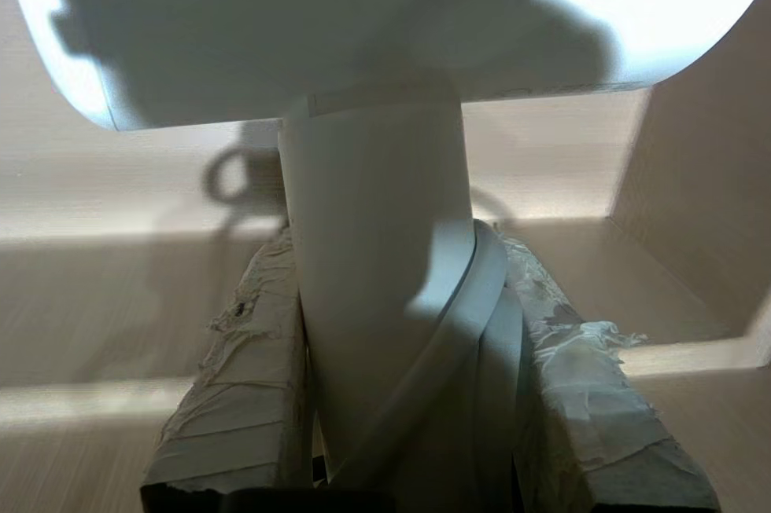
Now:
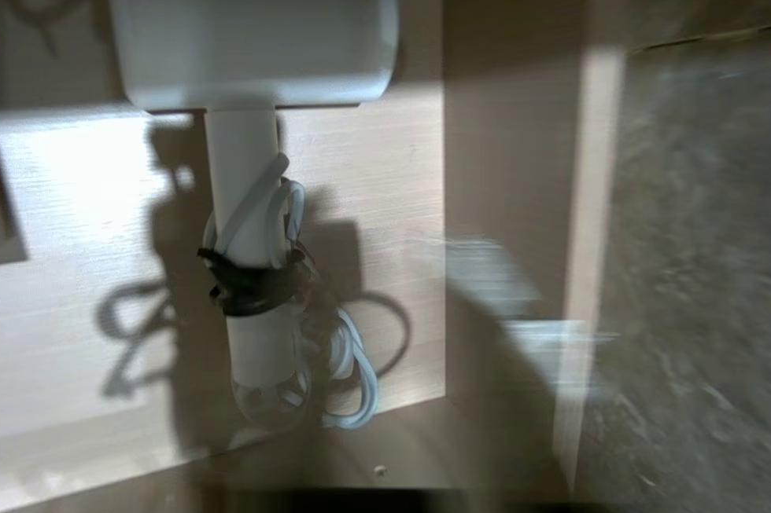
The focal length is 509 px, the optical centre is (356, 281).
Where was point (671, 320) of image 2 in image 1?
out of view
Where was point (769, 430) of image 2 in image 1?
out of view
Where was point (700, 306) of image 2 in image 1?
out of view
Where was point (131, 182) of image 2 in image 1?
out of view
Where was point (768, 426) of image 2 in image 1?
out of view
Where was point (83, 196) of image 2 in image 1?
out of view
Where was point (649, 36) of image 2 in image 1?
out of view
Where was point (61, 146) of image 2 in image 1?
out of view
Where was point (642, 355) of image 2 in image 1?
out of view
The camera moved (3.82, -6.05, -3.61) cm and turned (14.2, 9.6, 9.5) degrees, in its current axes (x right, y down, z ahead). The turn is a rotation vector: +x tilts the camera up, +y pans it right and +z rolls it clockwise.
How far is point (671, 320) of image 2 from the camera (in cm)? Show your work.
Match in image 1: out of view, so can't triangulate
Depth by eye: about 30.8 cm
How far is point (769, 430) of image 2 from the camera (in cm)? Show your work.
Match in image 1: out of view, so can't triangulate
Depth by eye: about 26.3 cm
